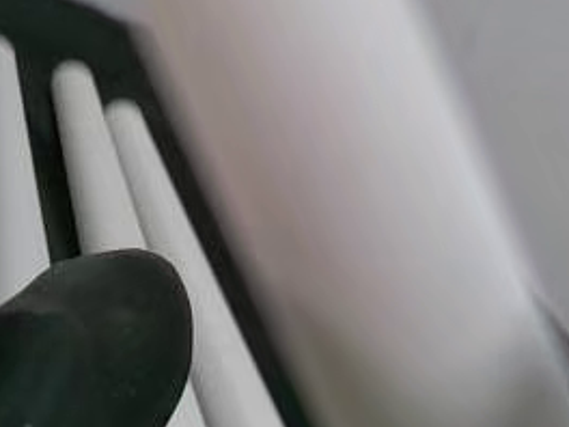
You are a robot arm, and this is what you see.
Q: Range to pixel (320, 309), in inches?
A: 3.7 inches.
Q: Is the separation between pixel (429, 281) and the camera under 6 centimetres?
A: No.
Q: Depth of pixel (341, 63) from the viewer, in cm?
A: 9.5 centimetres.
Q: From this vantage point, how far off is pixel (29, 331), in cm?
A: 7.4 centimetres.
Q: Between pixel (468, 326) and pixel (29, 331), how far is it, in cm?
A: 4.5 centimetres.
